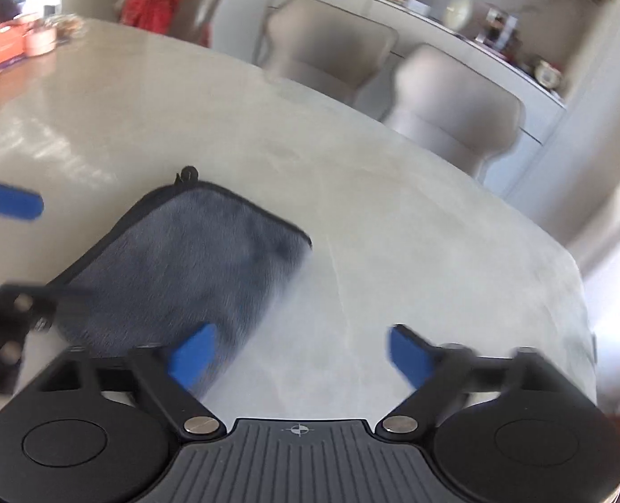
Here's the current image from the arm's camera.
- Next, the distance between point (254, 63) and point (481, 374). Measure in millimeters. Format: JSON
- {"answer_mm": 1590}
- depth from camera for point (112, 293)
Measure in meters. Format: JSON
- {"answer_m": 0.206}
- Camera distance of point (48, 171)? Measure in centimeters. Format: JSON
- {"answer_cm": 28.0}
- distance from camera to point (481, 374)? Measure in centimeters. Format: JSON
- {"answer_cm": 7.5}
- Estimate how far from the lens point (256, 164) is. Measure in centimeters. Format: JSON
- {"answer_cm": 38.8}
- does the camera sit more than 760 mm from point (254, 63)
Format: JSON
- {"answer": true}
